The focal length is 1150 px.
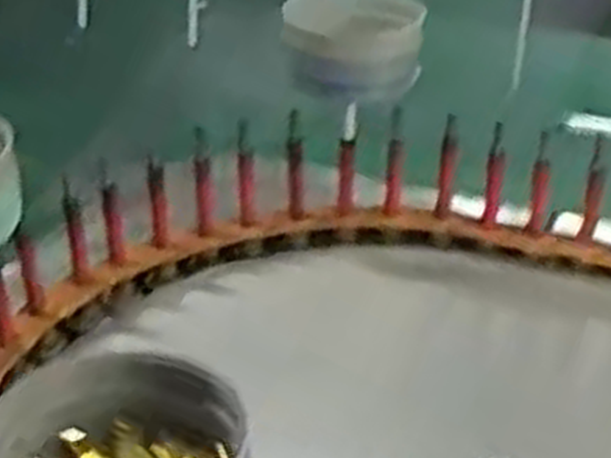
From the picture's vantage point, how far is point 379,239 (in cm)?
126.5

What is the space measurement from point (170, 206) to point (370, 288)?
22.7 cm

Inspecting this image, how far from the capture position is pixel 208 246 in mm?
1241

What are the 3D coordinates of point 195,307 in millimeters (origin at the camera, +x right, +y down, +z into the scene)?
(-114, 82, 1192)

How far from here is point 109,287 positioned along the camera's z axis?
3.817 feet

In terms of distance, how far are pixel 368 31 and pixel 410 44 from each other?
4.5cm

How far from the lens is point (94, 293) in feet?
3.771

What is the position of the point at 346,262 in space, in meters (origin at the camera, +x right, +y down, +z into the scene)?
(0.044, 0.036, 1.242)

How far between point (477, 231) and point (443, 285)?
0.071m

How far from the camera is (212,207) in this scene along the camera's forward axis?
4.043 ft

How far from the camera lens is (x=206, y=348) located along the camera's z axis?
3.875 ft

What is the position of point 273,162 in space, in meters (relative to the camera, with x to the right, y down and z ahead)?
(-0.034, -0.071, 1.237)

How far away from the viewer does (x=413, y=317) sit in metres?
1.211

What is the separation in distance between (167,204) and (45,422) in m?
0.582

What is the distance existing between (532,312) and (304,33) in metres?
0.367

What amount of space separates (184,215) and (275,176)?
0.352 ft

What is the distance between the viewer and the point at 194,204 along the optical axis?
1222 mm

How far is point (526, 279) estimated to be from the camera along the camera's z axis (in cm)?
120.7
